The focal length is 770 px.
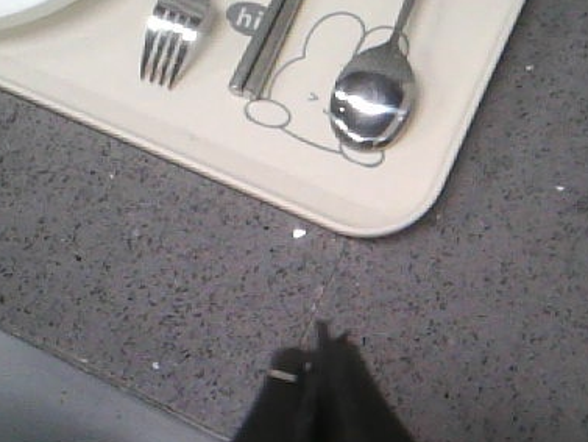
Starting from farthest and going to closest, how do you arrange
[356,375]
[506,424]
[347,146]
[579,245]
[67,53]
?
[67,53]
[347,146]
[579,245]
[506,424]
[356,375]

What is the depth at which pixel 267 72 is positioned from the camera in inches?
13.83

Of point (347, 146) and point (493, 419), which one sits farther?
point (347, 146)

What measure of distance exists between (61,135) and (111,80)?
1.34 inches

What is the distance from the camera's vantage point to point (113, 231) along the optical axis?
33.1cm

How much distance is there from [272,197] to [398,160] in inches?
2.32

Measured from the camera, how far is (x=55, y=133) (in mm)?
349

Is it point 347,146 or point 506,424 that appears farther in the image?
point 347,146

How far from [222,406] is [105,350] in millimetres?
53

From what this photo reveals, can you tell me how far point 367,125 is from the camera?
0.34 m

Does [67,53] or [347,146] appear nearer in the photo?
[347,146]

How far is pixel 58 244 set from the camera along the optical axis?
331 mm

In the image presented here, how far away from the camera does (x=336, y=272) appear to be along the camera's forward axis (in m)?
0.32

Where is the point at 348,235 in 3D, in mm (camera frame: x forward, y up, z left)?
(313, -6, -22)

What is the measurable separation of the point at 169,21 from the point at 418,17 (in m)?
0.12

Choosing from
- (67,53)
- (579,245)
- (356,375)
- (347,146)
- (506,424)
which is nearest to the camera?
(356,375)

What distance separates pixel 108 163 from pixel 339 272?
114 mm

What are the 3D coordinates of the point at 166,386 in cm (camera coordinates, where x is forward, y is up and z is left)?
(30.7, -6.5, 5.0)

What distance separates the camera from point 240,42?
36.0 cm

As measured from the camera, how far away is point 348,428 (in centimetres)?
8.8

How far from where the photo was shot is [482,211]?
325 millimetres

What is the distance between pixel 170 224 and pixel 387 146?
100 mm

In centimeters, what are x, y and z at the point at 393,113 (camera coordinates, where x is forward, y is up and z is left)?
(33.5, 4.7, -4.4)
